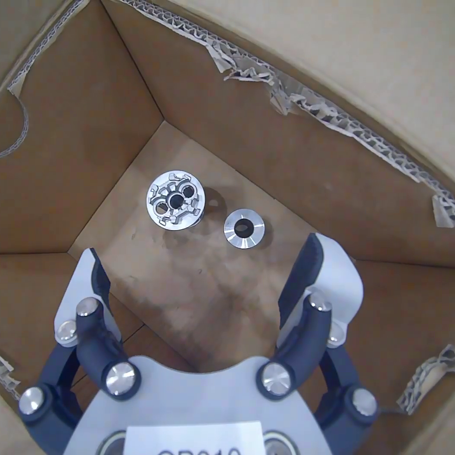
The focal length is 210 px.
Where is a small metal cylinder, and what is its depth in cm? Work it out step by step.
Location: (244, 225)
Endpoints: (224, 228), (264, 228)
Apparent span = 264 − 224 = 40 px
True span ≈ 3.9 cm
Distance from the camera = focal length × true span / apparent span = 210 × 3.9 / 40 = 20.5 cm
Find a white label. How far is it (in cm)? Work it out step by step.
Location: (242, 438)
Endpoints: (126, 438), (263, 438)
Apparent span = 263 − 126 = 137 px
True span ≈ 3.5 cm
Distance from the camera = focal length × true span / apparent span = 210 × 3.5 / 137 = 5.4 cm
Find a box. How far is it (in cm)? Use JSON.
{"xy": [121, 94], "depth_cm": 19.6}
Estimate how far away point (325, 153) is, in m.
0.12
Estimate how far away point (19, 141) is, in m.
0.15
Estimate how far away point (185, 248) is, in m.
0.26
